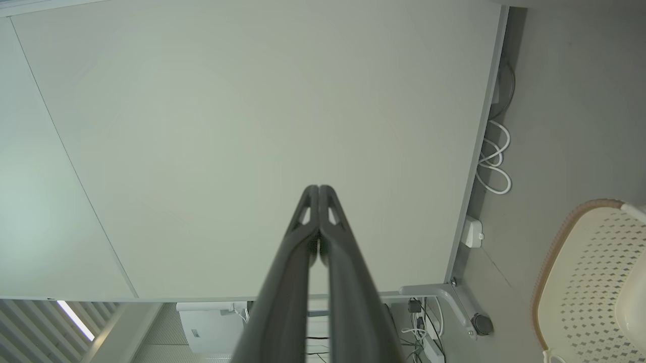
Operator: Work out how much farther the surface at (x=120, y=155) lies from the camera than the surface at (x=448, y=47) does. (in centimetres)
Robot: Approx. 9.5cm.
